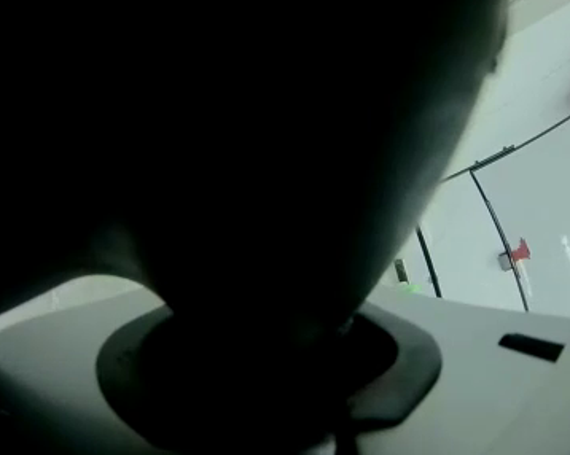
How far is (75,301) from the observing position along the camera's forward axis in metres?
0.322

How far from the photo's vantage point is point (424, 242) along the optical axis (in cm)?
146.2

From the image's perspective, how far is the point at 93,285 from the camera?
35.3 cm

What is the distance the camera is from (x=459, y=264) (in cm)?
223.1

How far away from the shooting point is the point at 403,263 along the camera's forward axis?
2.566 m
